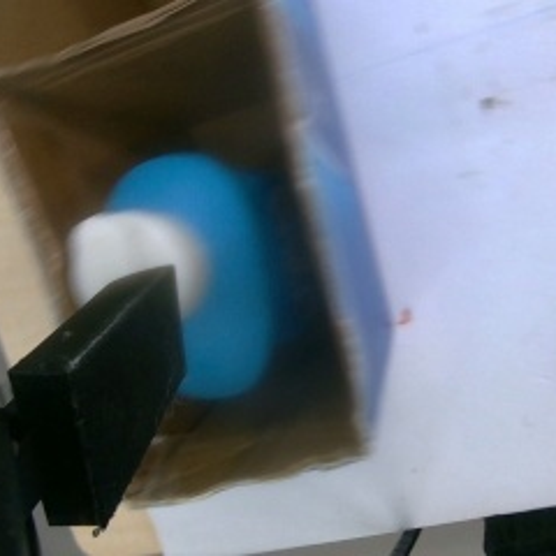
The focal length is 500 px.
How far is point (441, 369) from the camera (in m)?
0.321
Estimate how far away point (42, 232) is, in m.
0.171
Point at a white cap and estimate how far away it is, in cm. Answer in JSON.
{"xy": [123, 244], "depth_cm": 12.4}
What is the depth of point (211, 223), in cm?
15.2
